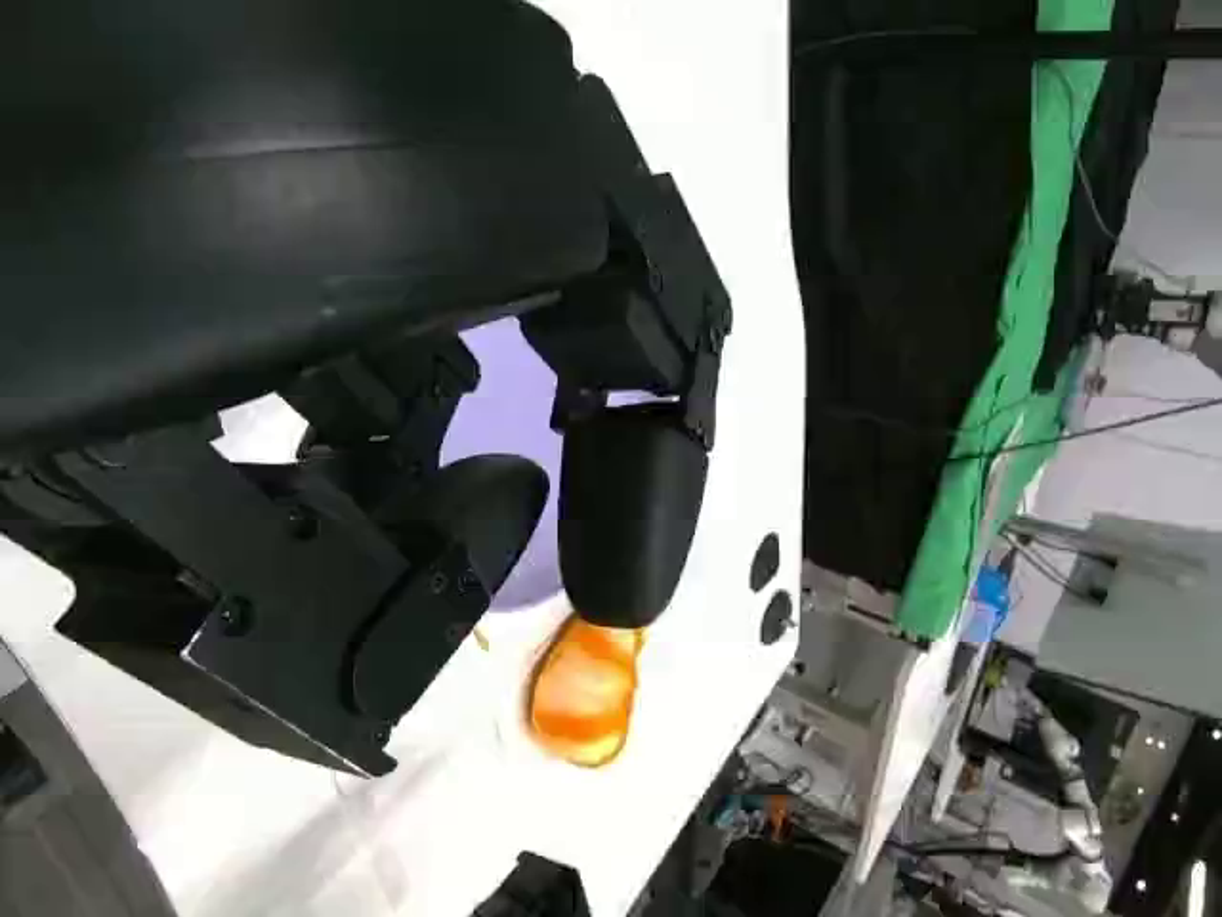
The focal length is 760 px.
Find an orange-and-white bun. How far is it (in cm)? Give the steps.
Location: (583, 696)
Endpoints: (530, 681), (633, 702)
Size in the image = sqrt((633 - 530)**2 + (702 - 681)**2) = 105 px
True size ~ 6.3 cm
Distance from the camera = focal length * true size / size in the image = 760 * 6.3 / 105 = 45.6 cm
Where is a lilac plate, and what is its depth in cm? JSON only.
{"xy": [499, 390], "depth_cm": 35.2}
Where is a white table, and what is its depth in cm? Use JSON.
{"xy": [726, 117], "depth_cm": 45.8}
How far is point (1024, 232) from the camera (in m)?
0.773
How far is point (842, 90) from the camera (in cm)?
82.0
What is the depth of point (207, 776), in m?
0.278
